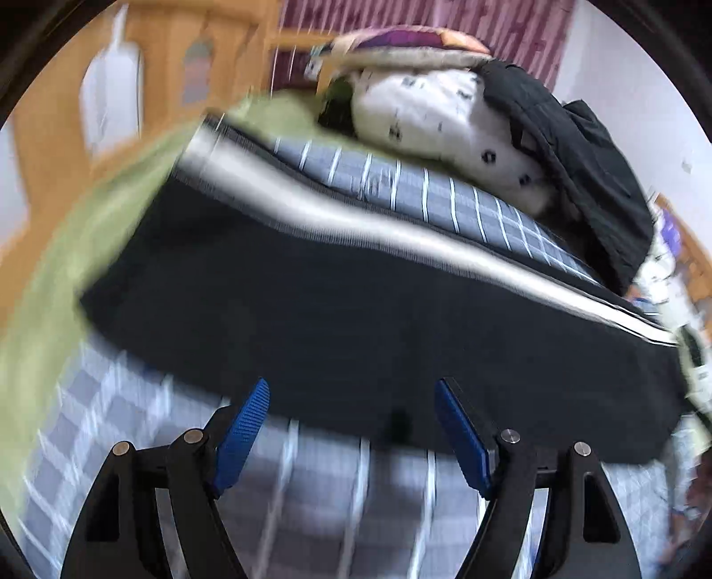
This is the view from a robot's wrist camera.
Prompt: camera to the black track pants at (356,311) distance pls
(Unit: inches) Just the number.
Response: 7

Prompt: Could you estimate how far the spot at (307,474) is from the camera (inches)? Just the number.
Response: 5

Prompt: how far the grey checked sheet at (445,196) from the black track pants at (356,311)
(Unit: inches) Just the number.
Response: 10

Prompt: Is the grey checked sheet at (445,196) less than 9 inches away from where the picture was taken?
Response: no

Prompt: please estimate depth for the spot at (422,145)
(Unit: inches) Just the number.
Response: 16

